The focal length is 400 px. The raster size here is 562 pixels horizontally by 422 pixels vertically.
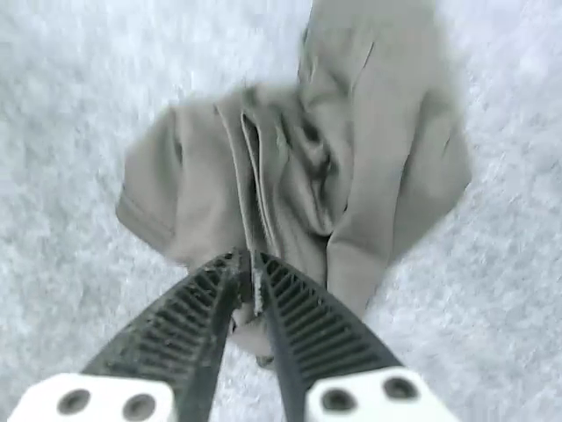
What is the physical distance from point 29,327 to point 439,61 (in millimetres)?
274

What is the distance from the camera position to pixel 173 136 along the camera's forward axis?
21.2cm

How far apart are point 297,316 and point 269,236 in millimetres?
108

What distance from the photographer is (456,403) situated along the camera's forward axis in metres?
0.235

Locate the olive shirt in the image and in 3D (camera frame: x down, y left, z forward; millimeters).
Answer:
[368, 157], at (-25, -47, 205)

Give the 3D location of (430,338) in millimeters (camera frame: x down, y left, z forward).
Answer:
(76, -89, 230)

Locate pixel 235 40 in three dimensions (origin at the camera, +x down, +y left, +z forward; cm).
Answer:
(-9.2, 2.2, 22.2)

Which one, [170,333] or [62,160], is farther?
[62,160]

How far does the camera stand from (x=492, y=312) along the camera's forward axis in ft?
0.751

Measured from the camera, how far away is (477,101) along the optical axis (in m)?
0.215

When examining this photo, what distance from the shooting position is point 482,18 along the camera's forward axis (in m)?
0.212

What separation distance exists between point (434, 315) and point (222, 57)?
0.617 ft

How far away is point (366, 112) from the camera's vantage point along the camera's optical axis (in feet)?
0.673

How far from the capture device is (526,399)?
0.776 feet

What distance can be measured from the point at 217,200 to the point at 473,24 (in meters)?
0.164

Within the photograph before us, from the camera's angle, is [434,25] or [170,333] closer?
[170,333]

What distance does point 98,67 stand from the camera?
21.9cm

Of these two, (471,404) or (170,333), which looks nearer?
(170,333)
